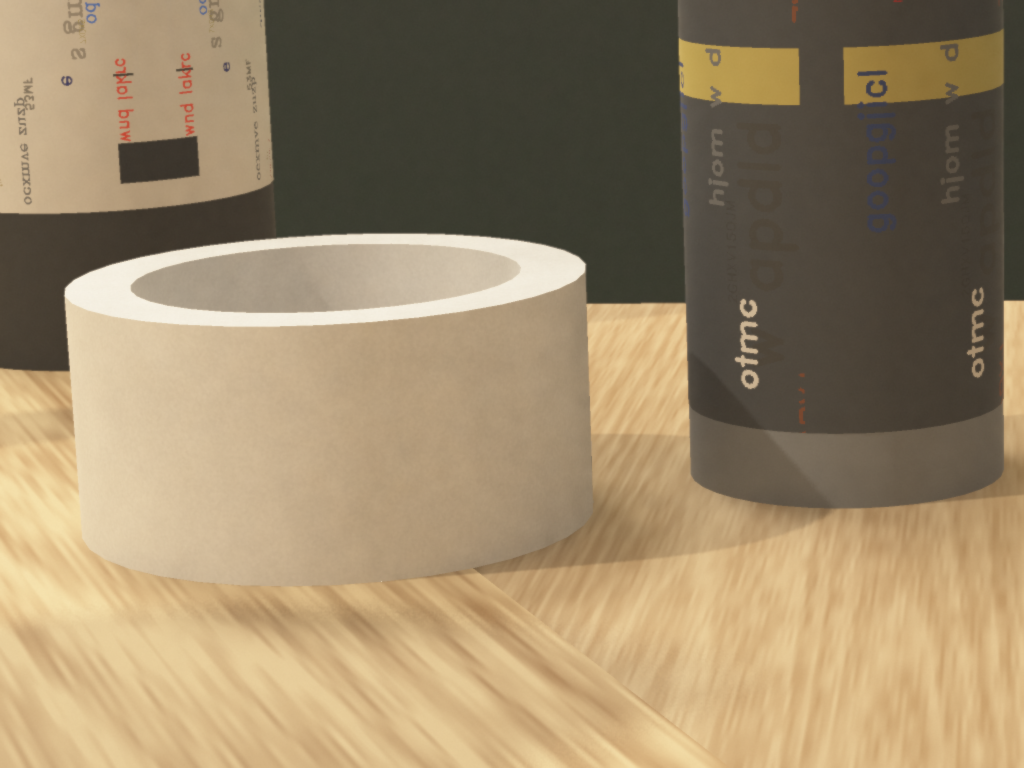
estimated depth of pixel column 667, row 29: 1.039 m
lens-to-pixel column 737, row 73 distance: 0.550 m
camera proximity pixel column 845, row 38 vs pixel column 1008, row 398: pixel column 845, row 38
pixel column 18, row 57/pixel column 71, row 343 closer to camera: pixel column 71, row 343
